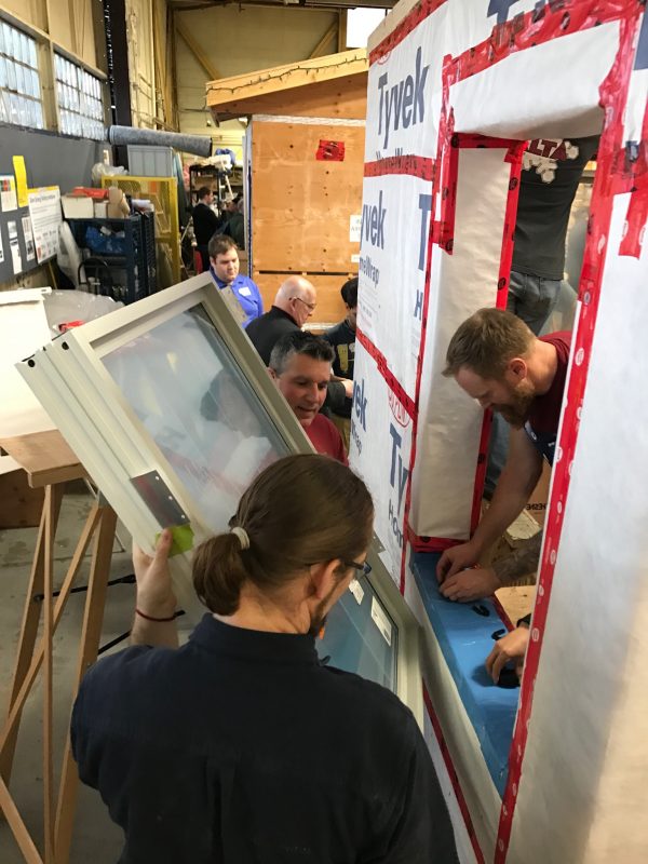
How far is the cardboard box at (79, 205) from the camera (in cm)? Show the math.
Endpoints: (61, 207), (94, 207)
True size ≈ 32.1 cm
Apparent size = 94 - 61 = 33 px
Focal length ≈ 650 px
Depth = focal length · true size / apparent size = 650 · 32.1 / 33 = 632.3 cm
